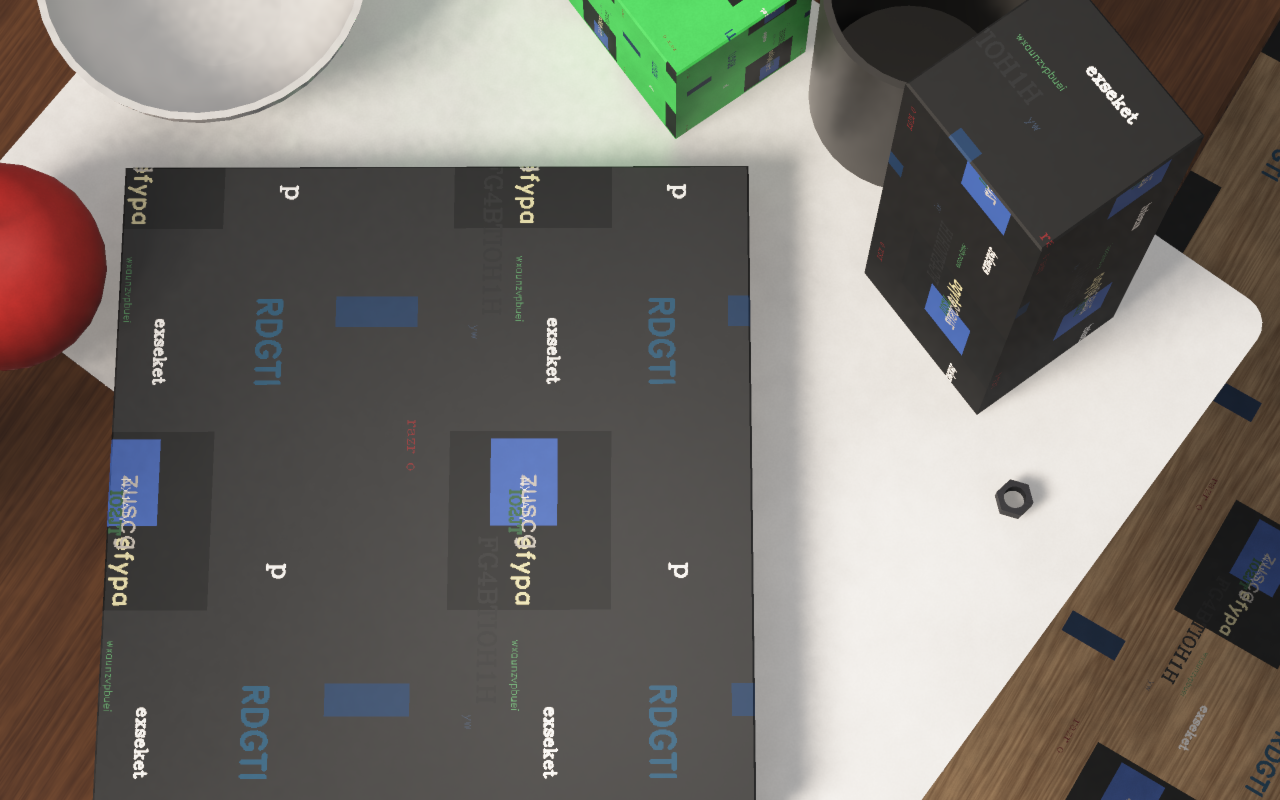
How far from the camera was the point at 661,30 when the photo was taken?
1095 millimetres

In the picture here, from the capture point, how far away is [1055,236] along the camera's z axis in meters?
0.93

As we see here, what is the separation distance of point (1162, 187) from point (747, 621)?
0.23m

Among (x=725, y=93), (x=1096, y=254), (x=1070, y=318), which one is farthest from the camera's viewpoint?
(x=725, y=93)

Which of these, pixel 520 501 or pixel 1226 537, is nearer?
pixel 520 501

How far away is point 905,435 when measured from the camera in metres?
1.12

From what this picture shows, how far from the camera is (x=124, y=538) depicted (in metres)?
1.09

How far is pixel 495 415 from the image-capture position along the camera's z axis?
1.10 meters

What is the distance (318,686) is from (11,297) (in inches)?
7.30

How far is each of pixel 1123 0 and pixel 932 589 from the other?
0.856 ft

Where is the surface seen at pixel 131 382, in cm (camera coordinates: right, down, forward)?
(-19.7, -0.7, 110.3)

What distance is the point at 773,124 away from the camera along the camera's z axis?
3.794ft

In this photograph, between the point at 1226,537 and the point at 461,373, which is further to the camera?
the point at 1226,537

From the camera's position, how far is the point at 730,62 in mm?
1116

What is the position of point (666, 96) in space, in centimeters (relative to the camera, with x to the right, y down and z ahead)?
(1.0, -11.9, 112.3)

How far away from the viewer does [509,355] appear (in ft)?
3.63

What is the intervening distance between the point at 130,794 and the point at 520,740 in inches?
5.74
